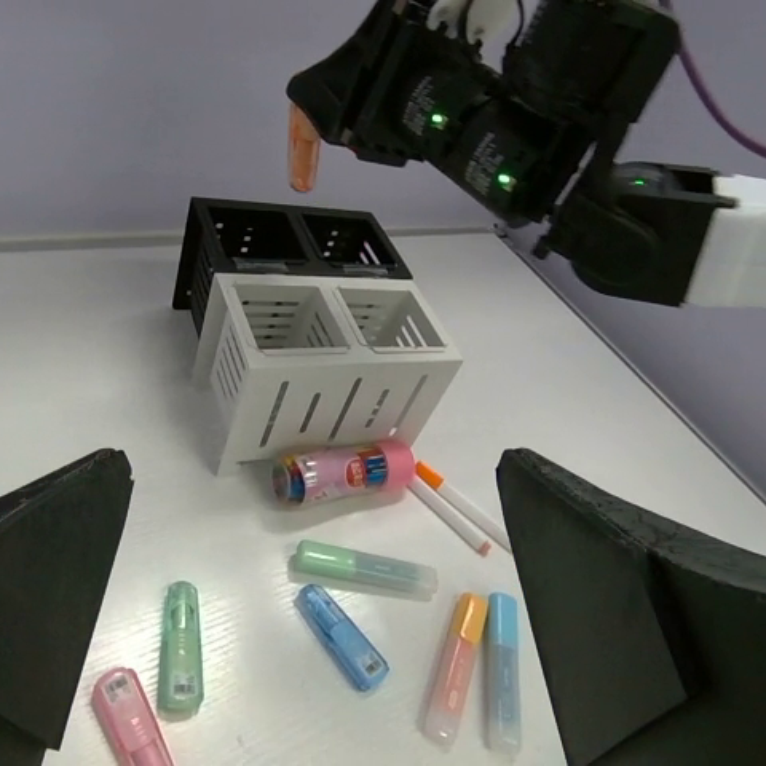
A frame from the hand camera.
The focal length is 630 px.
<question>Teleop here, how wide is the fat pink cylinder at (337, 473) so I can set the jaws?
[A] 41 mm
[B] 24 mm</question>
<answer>A</answer>
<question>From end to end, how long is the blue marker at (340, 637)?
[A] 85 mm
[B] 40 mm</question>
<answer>A</answer>
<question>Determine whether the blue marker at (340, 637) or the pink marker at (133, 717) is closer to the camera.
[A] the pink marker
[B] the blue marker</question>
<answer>A</answer>
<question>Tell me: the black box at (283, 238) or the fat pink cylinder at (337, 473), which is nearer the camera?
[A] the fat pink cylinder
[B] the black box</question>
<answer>A</answer>
